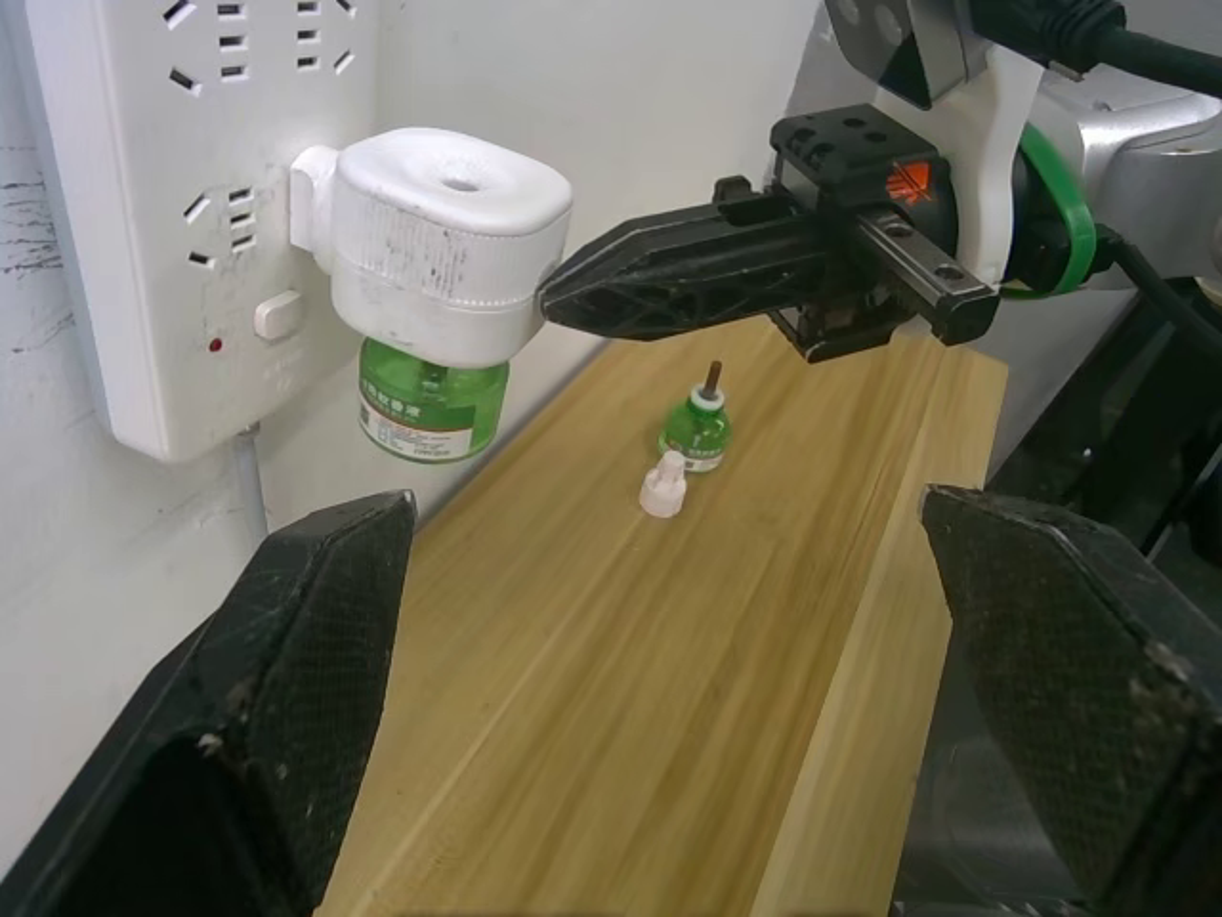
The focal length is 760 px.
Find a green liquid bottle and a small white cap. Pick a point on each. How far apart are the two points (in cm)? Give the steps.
Green liquid bottle: pixel (430, 400), depth ≈ 21.3 cm
Small white cap: pixel (663, 488), depth ≈ 46.0 cm
Difference across the image ≈ 9.1 cm
Depth difference = 46.0 - 21.3 = 24.7 cm
Distance = sqrt(difference across the image^2 + depth difference^2) = sqrt(9.1^2 + 24.7^2) = 26.3 cm
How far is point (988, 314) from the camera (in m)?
0.169
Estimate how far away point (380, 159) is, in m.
0.190
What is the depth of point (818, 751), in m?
0.371
